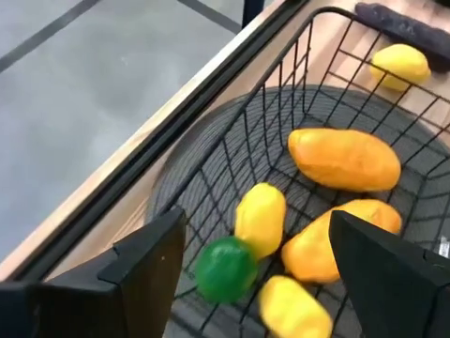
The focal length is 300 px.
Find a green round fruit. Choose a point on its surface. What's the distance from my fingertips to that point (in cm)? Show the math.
Where the fingertips would meet: at (264, 224), depth ≈ 11.0 cm
Green round fruit: at (226, 268), depth ≈ 23.8 cm
Forward = object depth - fingertip depth = 23.8 - 11.0 = 12.8 cm
Right of the fingertips ≈ -1.8 cm
Down from the fingertips ≈ 5.7 cm
Total distance = √(forward² + right² + down²) = √(12.8² + (-1.8)² + 5.7²) = 14.1 cm
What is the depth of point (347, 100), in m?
0.374
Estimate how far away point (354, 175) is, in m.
0.294
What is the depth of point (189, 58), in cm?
147.5
